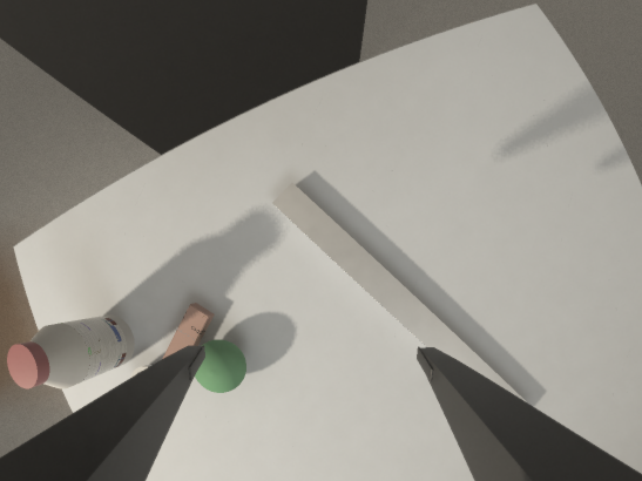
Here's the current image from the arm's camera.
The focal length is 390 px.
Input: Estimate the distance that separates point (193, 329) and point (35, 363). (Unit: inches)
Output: around 5.1 inches
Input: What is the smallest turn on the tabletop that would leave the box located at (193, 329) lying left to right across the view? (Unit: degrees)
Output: around 61°
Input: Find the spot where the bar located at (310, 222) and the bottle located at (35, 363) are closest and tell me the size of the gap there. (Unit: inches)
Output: around 6.7 inches
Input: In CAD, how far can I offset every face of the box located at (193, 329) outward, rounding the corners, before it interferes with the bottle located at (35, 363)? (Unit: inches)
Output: around 1.3 inches
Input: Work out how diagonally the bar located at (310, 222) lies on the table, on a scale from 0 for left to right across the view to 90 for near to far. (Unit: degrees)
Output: around 43°
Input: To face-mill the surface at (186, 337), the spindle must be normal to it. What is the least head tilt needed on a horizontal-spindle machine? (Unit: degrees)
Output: around 90°
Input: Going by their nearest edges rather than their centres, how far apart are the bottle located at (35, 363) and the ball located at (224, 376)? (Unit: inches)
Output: around 2.6 inches
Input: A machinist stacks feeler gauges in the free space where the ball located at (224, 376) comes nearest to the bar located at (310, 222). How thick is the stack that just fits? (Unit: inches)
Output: around 4.0 inches
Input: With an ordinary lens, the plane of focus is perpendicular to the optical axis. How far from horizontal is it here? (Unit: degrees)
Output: around 4°
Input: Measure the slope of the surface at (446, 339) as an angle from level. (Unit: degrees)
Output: around 0°
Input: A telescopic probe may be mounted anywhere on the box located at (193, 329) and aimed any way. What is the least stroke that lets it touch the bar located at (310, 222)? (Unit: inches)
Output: around 3.9 inches
